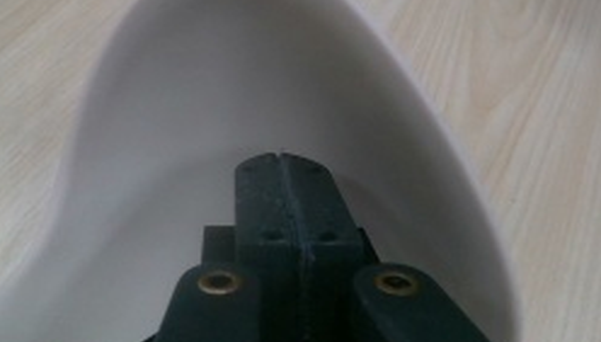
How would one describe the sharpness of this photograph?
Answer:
Slightly soft and blurry
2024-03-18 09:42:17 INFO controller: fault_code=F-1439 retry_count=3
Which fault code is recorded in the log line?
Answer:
F-1439
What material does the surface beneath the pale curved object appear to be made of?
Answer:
Light-coloured wood or wood-effect laminate
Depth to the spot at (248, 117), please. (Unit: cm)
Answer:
13.4 cm
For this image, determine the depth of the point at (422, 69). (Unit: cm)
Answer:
17.3 cm
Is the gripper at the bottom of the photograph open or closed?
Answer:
The gripper is closed, with its two jaws pressed together.
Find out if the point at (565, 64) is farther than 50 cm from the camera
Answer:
No
